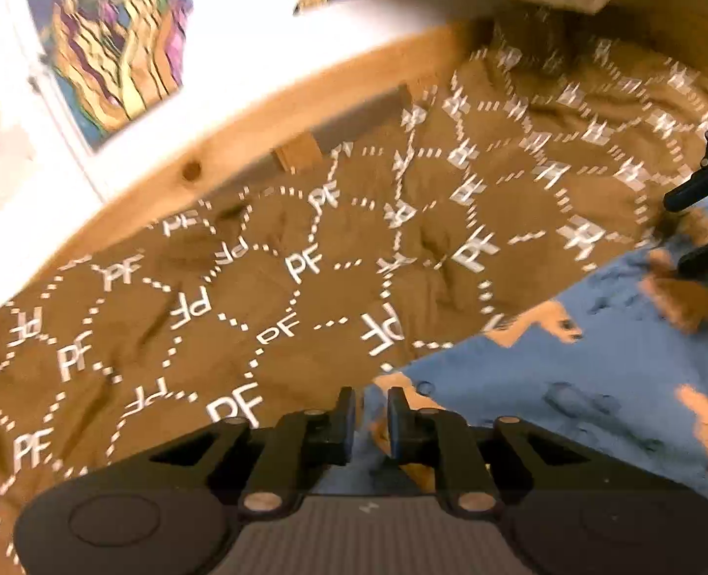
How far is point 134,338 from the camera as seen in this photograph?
0.689 feet

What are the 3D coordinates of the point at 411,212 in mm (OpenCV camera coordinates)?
(51, -67, 320)

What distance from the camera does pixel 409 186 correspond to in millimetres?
339

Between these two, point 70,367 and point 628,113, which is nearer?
point 70,367

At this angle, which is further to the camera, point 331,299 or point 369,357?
point 331,299

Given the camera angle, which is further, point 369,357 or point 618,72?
point 618,72

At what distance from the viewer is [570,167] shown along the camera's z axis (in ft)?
0.823

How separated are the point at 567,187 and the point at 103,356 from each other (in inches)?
13.91

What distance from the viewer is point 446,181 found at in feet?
1.043

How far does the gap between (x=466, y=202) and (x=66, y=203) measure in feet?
1.347

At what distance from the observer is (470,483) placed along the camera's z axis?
60mm

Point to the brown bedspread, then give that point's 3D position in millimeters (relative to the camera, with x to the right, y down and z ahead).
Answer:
(269, 282), at (-64, -4, 271)

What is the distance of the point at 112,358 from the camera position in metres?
0.197

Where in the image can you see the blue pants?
(588, 375)

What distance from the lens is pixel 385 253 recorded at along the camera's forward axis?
0.289m

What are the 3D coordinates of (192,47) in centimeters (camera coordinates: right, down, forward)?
(-18.5, -27.4, 31.9)

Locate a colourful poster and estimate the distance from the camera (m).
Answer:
(116, 51), 0.272 m

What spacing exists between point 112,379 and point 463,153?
1.179ft

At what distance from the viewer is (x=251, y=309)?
25.1cm

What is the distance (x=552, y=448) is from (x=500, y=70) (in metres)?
0.420
